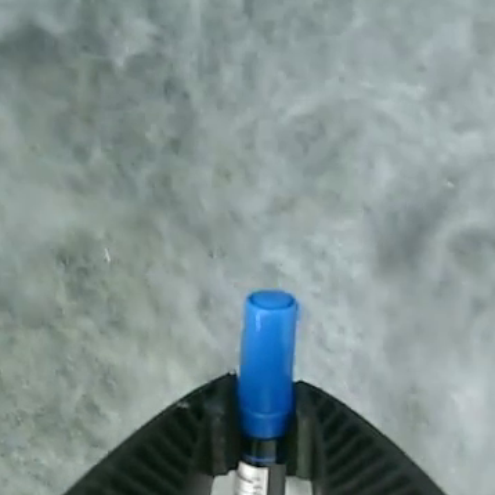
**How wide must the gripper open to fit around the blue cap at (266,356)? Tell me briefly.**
Somewhere near 11 mm.

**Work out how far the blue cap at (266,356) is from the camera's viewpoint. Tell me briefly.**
The depth is 124 mm.

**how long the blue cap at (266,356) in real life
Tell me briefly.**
Maybe 30 mm.

